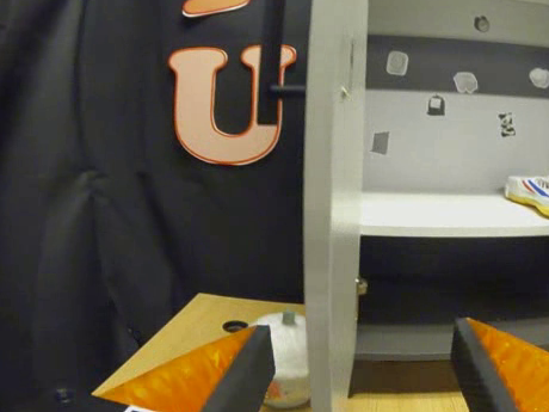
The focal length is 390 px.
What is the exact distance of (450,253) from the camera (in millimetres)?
679

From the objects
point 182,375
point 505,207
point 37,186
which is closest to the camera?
point 182,375

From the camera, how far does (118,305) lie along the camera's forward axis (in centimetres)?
100.3

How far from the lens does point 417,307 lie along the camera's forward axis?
0.60 meters

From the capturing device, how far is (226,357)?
0.13 metres

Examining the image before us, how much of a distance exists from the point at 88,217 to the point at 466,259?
906mm

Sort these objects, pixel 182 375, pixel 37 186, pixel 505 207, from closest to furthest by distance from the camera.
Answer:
pixel 182 375, pixel 505 207, pixel 37 186

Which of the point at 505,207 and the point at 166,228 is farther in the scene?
the point at 166,228

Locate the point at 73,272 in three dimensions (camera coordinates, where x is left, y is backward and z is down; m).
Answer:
(0.517, -0.865, 0.205)

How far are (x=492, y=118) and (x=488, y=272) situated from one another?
0.35 metres

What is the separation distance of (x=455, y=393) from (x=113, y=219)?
2.993 ft

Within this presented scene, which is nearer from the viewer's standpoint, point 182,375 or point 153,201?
point 182,375

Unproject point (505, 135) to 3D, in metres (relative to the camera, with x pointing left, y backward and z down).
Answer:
(-0.428, -0.605, -0.142)

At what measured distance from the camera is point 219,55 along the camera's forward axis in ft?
2.89

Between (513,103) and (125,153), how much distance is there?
93.4 cm

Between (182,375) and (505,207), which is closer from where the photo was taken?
(182,375)

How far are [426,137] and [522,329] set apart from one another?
423 millimetres

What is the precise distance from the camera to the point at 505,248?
2.163 feet

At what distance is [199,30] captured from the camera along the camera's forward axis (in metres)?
0.87

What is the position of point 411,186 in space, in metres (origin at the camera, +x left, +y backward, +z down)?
(-0.253, -0.676, -0.037)

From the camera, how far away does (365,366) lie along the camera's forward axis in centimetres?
64.5

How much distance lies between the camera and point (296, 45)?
0.81 m

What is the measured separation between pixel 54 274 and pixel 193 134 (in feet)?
1.77
